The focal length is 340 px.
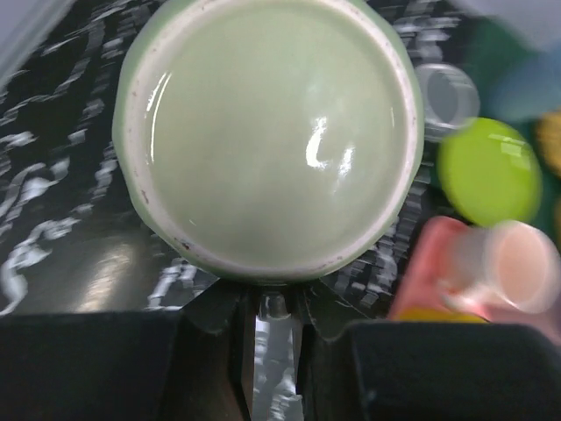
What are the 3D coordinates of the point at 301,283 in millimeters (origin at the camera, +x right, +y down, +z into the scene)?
(6, 22, 105)

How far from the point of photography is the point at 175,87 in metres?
0.082

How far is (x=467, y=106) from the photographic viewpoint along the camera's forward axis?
36.6 centimetres

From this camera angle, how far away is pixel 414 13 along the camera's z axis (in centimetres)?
48.6

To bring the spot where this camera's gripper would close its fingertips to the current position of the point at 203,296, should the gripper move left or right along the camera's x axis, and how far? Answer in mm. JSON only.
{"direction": "left", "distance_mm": 19}

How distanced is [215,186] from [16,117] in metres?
0.335

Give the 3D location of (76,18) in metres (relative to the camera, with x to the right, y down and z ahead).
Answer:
(-0.210, -0.200, 0.346)

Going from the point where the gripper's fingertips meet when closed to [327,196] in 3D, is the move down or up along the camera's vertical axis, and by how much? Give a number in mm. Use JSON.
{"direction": "up", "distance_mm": 24}

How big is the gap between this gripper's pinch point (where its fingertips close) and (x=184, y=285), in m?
0.217

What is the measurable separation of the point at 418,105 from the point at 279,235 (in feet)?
0.165

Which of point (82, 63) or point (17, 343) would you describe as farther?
point (82, 63)

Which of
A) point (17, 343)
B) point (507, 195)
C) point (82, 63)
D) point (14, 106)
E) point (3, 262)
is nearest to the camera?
point (17, 343)

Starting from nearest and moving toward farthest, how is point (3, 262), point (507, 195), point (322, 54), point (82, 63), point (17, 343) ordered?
point (17, 343), point (322, 54), point (3, 262), point (82, 63), point (507, 195)

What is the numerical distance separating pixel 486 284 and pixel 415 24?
370 mm

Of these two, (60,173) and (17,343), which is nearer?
(17,343)

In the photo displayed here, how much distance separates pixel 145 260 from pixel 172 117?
27.8cm

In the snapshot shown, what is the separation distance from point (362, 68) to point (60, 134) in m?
0.336

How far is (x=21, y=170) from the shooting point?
0.311 metres

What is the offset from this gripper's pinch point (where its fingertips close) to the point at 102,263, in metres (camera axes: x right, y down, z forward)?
(-0.166, 0.028, 0.170)

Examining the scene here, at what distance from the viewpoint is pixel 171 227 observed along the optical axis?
8.8 centimetres

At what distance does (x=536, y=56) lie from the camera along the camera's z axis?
426mm

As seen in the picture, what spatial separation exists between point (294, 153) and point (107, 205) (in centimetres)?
29.3

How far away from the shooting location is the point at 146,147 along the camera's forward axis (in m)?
0.083

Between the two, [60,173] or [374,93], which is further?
[60,173]

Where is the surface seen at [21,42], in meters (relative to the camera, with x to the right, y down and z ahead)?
(-0.252, -0.166, 0.328)

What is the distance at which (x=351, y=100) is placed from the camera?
0.291 feet

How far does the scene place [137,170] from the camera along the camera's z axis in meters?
0.083
